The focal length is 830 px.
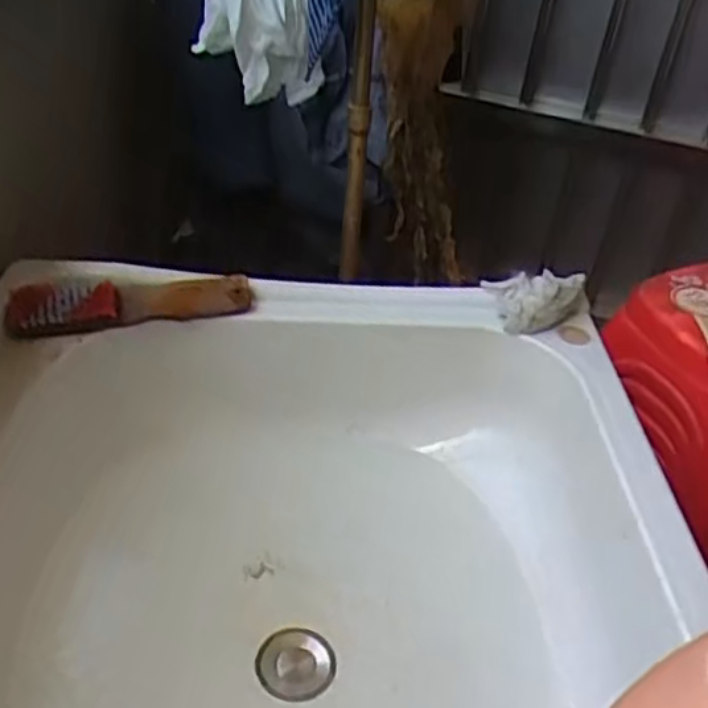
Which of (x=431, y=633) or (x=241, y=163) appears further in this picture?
(x=241, y=163)

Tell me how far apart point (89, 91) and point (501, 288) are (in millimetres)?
735

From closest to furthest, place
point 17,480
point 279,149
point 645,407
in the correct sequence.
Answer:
point 17,480, point 645,407, point 279,149

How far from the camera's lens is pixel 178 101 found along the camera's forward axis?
3.951 feet

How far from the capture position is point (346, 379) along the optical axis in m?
0.83

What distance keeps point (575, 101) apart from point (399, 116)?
0.93 meters

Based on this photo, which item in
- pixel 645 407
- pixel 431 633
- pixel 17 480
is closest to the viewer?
pixel 17 480

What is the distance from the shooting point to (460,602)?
76.2 centimetres

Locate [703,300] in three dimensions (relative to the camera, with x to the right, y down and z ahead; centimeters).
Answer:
(47.8, -7.3, 114.9)

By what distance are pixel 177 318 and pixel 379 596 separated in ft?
1.04

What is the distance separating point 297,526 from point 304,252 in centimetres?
68.2

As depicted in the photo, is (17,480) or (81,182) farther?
(81,182)

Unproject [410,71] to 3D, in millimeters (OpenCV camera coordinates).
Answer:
(71, -355, 1045)

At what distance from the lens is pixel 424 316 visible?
81.8 centimetres

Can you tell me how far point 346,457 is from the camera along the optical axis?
0.84 m

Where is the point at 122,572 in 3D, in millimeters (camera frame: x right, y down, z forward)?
(-197, 186, 705)

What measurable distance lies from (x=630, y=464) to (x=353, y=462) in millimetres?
282

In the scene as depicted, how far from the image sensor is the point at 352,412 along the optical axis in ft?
2.75

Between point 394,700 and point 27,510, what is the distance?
339 mm

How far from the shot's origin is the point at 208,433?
2.609 feet

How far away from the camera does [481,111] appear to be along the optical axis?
5.940 feet

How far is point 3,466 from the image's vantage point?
0.66 m

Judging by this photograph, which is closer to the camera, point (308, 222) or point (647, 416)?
point (647, 416)
